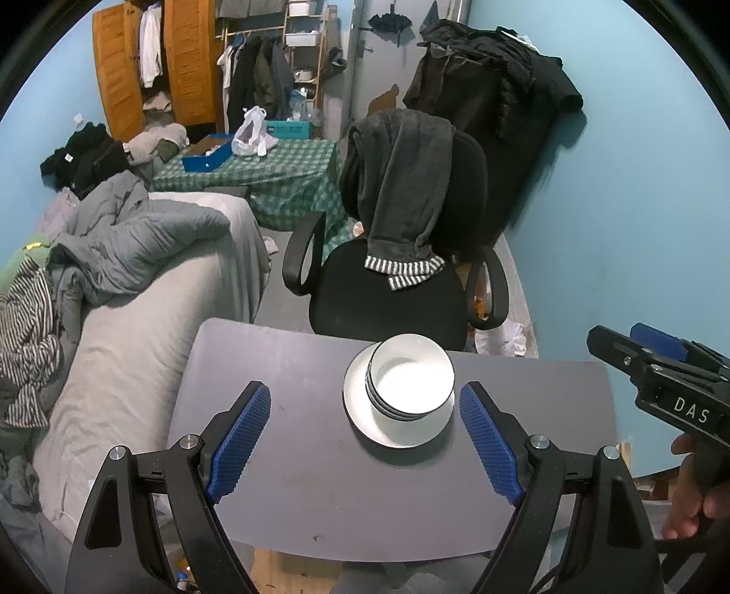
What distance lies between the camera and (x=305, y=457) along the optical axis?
1.223 ft

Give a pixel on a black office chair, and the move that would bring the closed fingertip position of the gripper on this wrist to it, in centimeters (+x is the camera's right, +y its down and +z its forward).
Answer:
(388,283), offset (7.5, -10.4, 71.2)

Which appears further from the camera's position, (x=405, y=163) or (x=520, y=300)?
(x=520, y=300)

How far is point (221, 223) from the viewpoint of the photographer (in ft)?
2.716

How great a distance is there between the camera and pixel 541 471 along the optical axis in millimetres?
62

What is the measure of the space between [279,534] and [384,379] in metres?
0.294

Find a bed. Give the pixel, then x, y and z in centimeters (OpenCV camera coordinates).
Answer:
(137, 320), at (-71.3, 4.3, 66.2)

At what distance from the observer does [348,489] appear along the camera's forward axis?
35.3 cm

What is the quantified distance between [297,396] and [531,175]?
1144mm

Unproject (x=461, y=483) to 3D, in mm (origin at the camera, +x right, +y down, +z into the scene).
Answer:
(161, 290, 370)

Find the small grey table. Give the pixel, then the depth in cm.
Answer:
(297,480), 35.2 cm

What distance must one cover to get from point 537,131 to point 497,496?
3.545 feet

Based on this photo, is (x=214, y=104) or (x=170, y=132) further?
(x=214, y=104)

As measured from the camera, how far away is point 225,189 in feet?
4.127

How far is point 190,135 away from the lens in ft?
5.176

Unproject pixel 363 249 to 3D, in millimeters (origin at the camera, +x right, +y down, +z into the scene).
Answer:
(0, -189, 902)

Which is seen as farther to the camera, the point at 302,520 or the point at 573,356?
the point at 573,356

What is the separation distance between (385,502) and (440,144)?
0.840 metres

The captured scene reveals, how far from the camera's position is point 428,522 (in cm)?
33.2

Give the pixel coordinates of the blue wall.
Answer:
(616, 229)

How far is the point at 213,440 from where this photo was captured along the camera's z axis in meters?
0.078

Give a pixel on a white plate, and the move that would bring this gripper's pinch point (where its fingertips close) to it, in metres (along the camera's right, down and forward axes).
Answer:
(399, 432), offset (0.051, 0.140, 0.229)
